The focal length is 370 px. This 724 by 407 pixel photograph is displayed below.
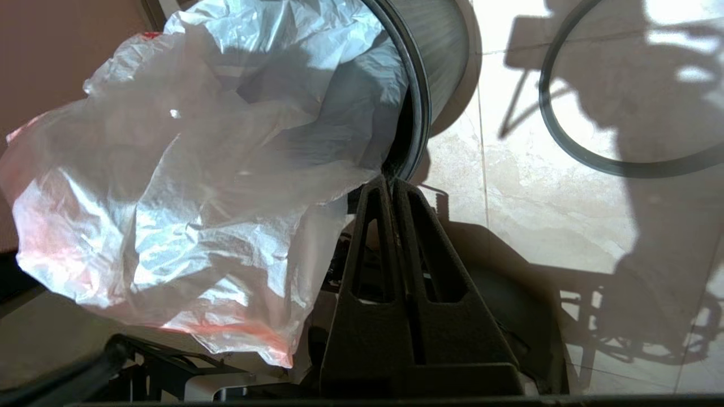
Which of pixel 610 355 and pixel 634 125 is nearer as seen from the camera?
pixel 634 125

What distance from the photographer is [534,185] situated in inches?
22.13

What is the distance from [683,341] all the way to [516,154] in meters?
0.411

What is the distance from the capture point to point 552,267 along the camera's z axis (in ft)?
2.039

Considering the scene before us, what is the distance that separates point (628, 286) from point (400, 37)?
0.556 meters

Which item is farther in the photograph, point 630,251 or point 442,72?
point 630,251

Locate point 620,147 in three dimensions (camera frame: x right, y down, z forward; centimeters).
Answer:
(34.4, -7.6, 48.0)

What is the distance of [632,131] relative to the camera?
1.524ft

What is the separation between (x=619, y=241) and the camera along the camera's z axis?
0.544 m

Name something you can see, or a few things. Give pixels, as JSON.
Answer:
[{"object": "black bin", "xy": [438, 67]}, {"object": "new bag", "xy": [186, 186]}]

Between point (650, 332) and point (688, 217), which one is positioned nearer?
point (688, 217)

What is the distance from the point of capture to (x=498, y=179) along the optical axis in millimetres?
585

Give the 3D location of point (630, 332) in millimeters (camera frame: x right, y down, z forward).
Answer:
(459, 218, 616)

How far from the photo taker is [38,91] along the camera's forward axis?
1.900 ft

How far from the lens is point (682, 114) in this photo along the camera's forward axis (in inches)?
17.01

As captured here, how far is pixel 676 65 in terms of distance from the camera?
412mm

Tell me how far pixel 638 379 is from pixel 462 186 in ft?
1.582

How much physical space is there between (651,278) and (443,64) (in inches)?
18.76
